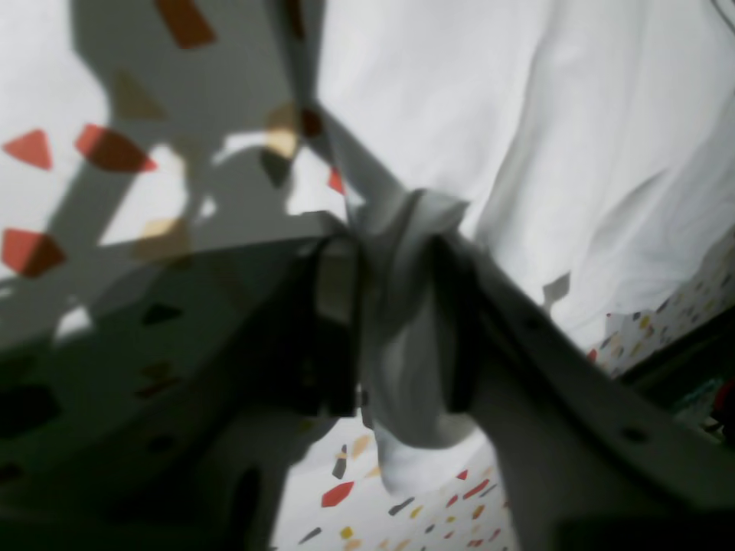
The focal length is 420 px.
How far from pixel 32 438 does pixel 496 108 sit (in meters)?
0.13

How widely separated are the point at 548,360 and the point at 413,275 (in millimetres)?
47

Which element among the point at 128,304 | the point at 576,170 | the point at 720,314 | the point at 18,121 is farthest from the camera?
the point at 720,314

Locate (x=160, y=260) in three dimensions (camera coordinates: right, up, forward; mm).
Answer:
(-43, 3, 91)

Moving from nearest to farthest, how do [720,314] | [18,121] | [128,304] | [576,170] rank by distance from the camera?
[18,121], [128,304], [576,170], [720,314]

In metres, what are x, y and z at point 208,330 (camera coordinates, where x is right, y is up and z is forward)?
(-0.039, -0.013, 0.105)

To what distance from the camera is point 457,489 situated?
22.7 centimetres

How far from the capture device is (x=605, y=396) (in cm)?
5.9

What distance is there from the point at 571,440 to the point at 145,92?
0.09m

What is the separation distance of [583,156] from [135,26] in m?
0.12

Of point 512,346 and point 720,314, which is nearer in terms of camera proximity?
point 512,346

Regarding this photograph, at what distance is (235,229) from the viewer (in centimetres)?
9.7

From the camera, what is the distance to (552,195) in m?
0.13

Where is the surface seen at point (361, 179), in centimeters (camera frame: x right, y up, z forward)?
(-0.1, 2.2, 9.6)

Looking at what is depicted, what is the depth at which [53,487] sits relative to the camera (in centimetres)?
4.9

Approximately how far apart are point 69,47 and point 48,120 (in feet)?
0.04

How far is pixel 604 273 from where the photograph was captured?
178mm

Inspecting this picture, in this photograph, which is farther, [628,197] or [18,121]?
[628,197]

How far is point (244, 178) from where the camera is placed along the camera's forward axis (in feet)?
0.30

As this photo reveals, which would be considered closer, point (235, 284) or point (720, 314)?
point (235, 284)

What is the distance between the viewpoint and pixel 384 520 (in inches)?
7.84

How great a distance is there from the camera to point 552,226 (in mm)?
132
